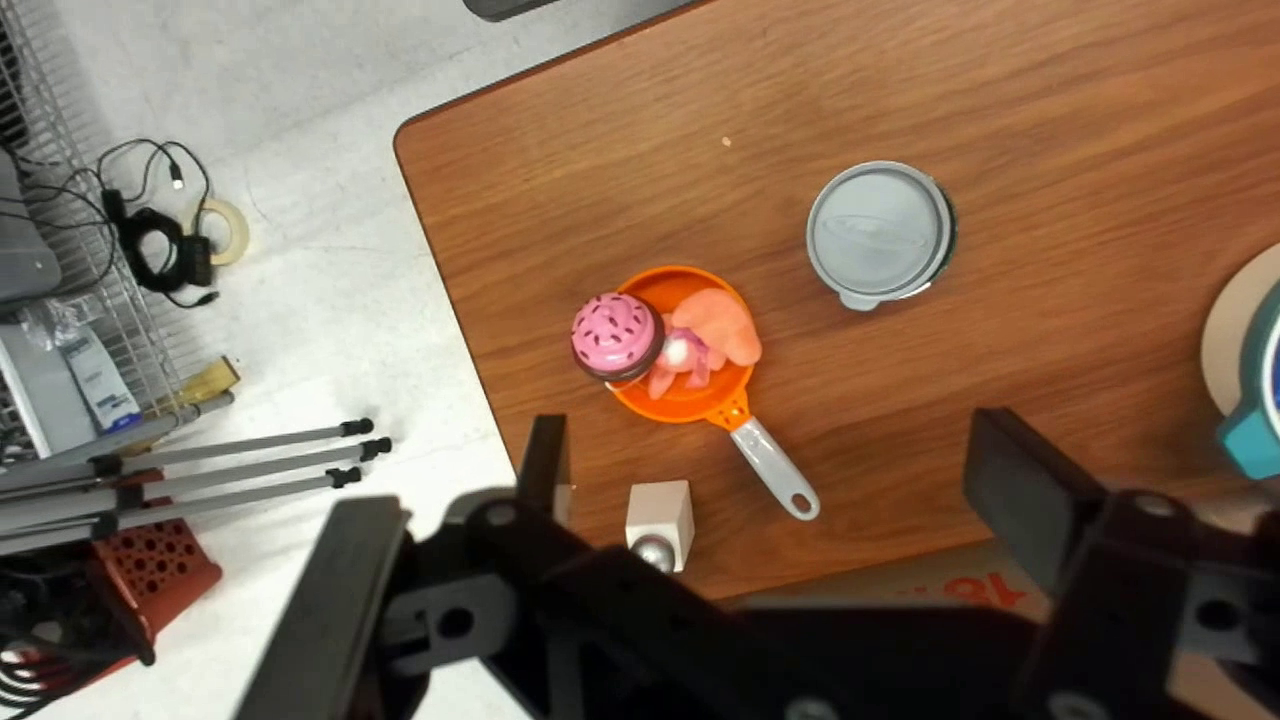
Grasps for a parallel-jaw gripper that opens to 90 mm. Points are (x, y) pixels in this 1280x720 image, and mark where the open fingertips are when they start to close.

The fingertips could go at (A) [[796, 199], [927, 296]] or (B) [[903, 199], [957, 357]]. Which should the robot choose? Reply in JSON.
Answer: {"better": "A", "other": "finger_hits_object"}

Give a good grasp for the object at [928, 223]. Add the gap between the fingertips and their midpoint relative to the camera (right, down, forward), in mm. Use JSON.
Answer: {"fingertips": [[852, 319], [892, 145]], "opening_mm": 90, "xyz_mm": [120, -65, 379]}

